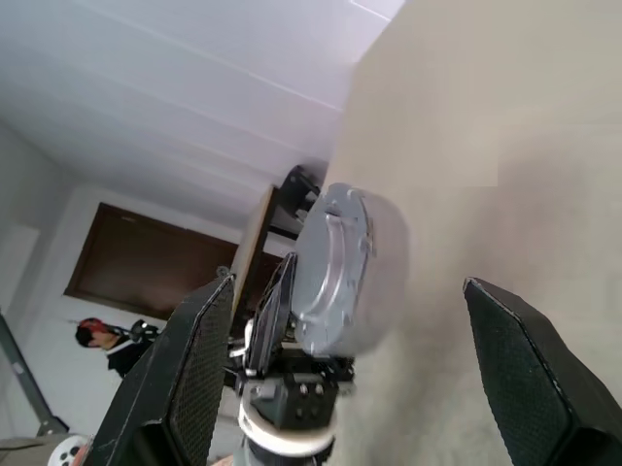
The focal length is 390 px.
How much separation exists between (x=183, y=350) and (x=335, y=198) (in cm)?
10.8

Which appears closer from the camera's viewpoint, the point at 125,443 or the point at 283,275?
the point at 125,443

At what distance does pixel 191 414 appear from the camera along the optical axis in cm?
7.0

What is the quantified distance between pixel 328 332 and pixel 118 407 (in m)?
0.092

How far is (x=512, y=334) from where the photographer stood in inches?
3.15

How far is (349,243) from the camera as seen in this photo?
14.4 cm

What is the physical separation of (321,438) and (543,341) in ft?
0.576

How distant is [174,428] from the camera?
6.3 centimetres

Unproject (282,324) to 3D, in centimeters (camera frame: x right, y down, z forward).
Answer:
(-1.3, 4.8, 20.4)

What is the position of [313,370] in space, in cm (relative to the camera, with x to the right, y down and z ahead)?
(0.4, 7.9, 22.3)

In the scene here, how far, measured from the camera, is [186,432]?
0.219 ft

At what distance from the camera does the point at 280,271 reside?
20.8 centimetres

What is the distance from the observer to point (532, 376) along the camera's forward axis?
0.238 ft

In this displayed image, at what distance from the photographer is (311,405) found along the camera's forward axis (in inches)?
8.47

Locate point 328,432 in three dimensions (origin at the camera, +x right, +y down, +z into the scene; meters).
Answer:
(0.013, 0.115, 0.222)

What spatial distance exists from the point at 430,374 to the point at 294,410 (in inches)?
4.23

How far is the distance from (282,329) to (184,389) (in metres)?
0.141

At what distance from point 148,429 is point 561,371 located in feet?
0.236

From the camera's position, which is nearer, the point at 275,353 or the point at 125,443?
the point at 125,443

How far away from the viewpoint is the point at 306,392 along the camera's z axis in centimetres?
21.3
